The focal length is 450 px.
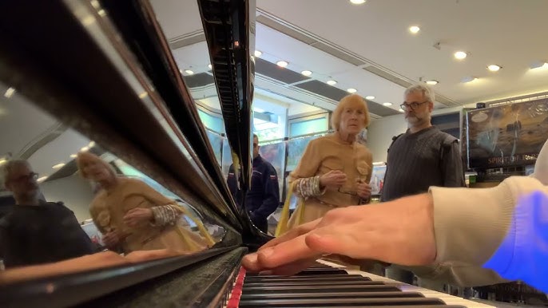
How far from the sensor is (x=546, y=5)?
152 inches

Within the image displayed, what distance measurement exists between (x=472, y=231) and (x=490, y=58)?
5.24 meters

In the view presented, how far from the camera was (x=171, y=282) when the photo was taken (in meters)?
0.40

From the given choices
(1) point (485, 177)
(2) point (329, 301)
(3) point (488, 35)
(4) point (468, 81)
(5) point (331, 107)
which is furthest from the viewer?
(5) point (331, 107)

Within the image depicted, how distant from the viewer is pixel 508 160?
9.24 ft

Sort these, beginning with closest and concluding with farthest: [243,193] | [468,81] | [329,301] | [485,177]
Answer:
[329,301]
[243,193]
[485,177]
[468,81]

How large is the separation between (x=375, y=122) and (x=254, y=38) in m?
7.45

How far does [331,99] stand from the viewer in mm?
7043

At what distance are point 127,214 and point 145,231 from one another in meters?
0.04

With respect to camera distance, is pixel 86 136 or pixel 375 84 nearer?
pixel 86 136

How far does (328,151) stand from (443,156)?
22.1 inches

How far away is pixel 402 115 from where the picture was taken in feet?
25.0

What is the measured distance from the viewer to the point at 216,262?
65cm

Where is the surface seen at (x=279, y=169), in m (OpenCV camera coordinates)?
(0.07, 0.21, 6.05)

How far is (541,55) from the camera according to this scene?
4984 mm

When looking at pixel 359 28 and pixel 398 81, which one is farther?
pixel 398 81

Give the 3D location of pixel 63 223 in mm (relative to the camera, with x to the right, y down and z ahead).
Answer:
(-99, 33, 212)

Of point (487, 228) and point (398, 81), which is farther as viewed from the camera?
point (398, 81)

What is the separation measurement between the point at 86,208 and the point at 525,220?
44 centimetres

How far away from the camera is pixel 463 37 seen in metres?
4.61

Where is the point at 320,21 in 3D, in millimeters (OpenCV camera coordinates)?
(461, -1313, 4445)

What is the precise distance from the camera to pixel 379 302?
0.47 meters

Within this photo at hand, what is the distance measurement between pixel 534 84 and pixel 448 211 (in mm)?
6453
